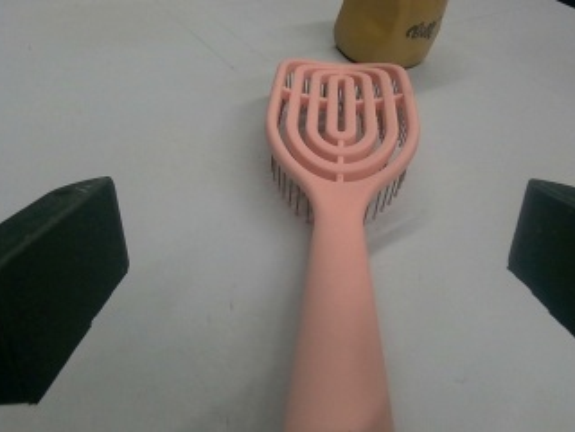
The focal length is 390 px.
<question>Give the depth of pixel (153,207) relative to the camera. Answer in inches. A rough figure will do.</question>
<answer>7 inches</answer>
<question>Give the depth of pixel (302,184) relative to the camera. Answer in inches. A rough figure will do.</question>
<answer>7 inches</answer>
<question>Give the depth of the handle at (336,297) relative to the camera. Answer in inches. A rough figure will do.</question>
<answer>5 inches</answer>
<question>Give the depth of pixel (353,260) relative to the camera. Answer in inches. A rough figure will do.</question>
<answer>5 inches</answer>
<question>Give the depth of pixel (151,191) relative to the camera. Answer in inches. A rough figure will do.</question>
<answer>7 inches</answer>
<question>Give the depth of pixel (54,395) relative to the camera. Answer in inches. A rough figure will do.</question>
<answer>5 inches</answer>
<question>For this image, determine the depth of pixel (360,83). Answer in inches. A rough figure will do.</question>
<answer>9 inches</answer>
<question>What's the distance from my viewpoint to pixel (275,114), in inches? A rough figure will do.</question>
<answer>7 inches</answer>
